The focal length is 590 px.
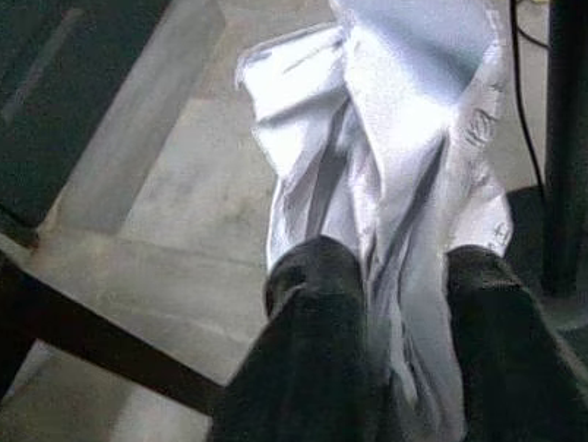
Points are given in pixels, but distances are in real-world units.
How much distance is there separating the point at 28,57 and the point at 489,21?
3.227 ft

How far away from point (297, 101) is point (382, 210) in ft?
0.119

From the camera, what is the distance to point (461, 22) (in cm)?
9.5

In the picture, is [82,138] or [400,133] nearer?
[400,133]

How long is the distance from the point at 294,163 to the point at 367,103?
0.063 ft

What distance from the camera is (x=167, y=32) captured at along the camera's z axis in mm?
1138

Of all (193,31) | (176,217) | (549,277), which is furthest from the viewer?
(193,31)

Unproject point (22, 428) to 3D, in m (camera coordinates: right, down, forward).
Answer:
(-0.372, 0.286, 0.844)

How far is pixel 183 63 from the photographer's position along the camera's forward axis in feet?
3.552

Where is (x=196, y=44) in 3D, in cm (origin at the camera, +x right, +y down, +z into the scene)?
(-17.2, -31.5, 109.4)

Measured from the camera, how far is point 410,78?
0.307ft

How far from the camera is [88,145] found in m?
1.066

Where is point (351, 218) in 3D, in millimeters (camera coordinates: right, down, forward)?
(9, 0, 96)

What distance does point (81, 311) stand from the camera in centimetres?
48.8

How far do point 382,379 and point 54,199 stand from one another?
103.6 centimetres

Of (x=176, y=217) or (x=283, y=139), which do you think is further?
(x=176, y=217)

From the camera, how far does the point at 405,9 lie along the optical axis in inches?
3.97

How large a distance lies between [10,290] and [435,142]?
0.403 meters

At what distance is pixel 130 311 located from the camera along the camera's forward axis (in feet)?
2.867

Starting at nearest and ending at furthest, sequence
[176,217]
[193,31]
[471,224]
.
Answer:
[471,224]
[176,217]
[193,31]

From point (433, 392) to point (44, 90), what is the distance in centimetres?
102.3

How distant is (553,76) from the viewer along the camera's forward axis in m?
0.395

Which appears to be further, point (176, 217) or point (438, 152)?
point (176, 217)
